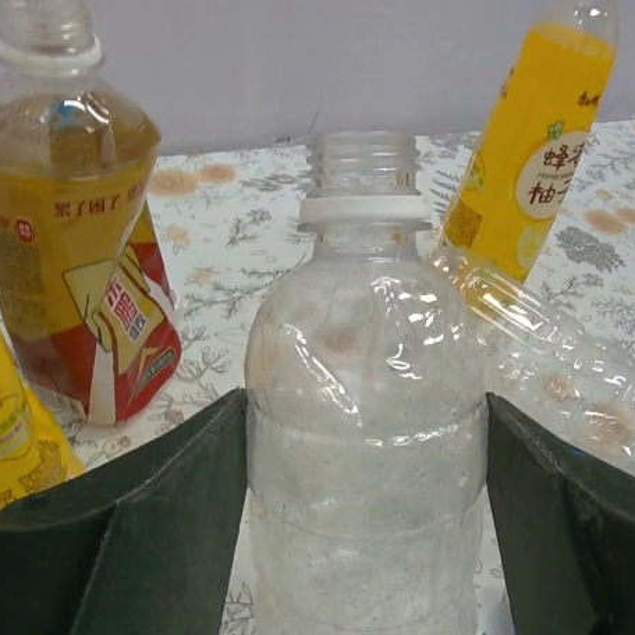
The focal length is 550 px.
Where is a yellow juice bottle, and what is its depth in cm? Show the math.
Location: (503, 212)
Edges: (494, 108), (582, 147)
Span in the image = √((582 - 494)² + (147 - 108)²) = 96 px
Physical span ≈ 5.3 cm
Depth = focal length × physical span / span in the image = 550 × 5.3 / 96 = 30.4 cm
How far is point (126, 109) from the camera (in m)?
0.196
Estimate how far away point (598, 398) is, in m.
0.347
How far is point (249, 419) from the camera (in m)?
0.134
